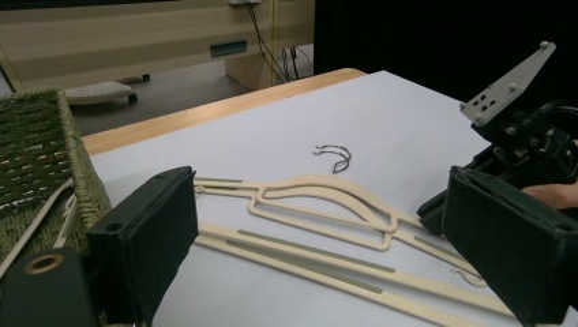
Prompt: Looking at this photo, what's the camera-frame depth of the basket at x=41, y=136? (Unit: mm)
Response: 289 mm.

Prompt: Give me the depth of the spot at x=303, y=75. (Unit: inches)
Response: 79.3 in.

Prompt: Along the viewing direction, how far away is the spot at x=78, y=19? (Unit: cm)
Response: 112.6 cm.

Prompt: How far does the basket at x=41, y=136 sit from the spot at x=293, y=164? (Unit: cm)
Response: 27.5 cm.

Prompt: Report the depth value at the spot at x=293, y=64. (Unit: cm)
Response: 192.0 cm.

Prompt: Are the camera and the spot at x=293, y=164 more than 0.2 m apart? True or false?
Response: True.

